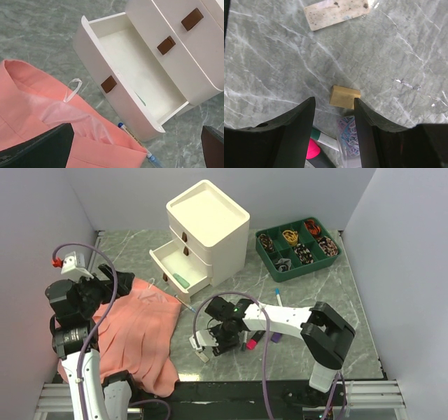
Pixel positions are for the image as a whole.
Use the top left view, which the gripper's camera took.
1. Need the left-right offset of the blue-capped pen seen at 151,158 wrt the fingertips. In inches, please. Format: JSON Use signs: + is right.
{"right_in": 0.7}
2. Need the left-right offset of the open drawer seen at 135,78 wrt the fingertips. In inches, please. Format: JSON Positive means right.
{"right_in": -0.8}
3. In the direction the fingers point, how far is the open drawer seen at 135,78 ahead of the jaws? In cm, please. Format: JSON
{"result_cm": 29.6}
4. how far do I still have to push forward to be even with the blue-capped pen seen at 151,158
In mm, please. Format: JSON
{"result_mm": 127}
